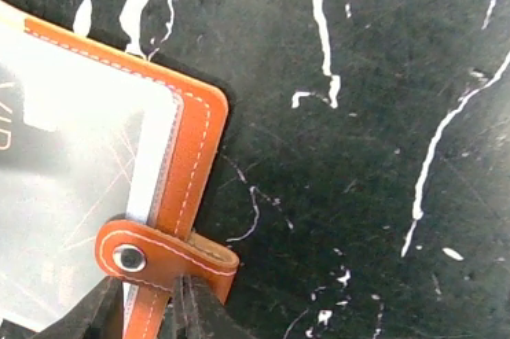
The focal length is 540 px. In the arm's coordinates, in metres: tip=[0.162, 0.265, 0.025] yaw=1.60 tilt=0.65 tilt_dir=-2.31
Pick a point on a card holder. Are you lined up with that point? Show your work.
Card holder: pixel (173, 250)
Spot straight below the gripper: (154, 279)
Error right in the image ~ 0.005 m
Error up in the image ~ 0.010 m
Image right, in the arm's axes = (cos(yaw), sin(yaw)) = (cos(1.60), sin(1.60)) = (-0.029, 1.000)
Image up, in the arm's axes = (-sin(yaw), cos(yaw)) = (-1.000, -0.029)
Move = error right * image right + error up * image up = 0.005 * (-0.029, 1.000) + 0.010 * (-1.000, -0.029) = (-0.010, 0.005) m
New position = tip + move = (0.162, 0.265) + (-0.010, 0.005) = (0.152, 0.270) m
Length of the move = sqrt((-0.010)**2 + 0.005**2) = 0.011 m
Lined up (within 0.02 m)? 0.011 < 0.02, so yes
